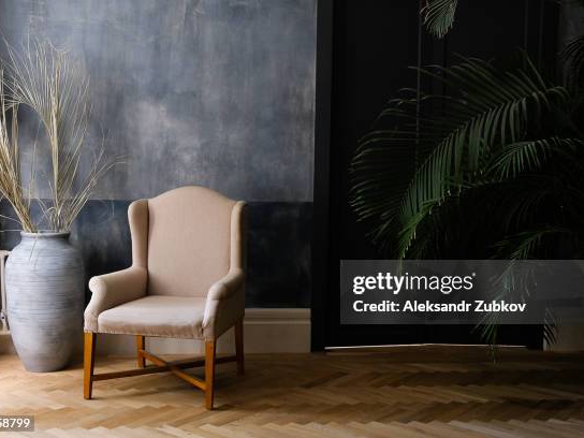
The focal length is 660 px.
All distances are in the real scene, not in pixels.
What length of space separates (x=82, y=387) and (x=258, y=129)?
166 cm

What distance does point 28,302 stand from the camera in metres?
3.25

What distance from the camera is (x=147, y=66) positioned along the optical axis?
365cm

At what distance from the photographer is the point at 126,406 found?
9.34 ft

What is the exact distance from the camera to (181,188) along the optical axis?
11.2ft

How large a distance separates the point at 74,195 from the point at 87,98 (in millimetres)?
545

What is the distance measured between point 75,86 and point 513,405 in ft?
9.02

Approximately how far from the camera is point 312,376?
335 centimetres

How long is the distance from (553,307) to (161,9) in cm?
276

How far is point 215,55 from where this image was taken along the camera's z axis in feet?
12.1

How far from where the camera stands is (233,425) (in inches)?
105

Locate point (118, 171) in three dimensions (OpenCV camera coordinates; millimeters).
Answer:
(-968, -267, 3676)

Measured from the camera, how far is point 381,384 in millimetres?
3228

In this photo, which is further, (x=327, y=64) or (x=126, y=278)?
(x=327, y=64)

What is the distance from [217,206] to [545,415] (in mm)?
1796

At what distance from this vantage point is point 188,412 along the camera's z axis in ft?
9.19

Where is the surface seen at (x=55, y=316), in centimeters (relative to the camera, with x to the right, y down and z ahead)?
(-118, 49, 329)

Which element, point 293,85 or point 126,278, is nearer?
point 126,278

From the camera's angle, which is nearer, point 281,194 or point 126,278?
point 126,278

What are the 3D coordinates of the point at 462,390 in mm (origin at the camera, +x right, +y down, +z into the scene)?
(811, 816, 3164)

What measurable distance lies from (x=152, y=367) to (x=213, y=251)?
2.08 feet
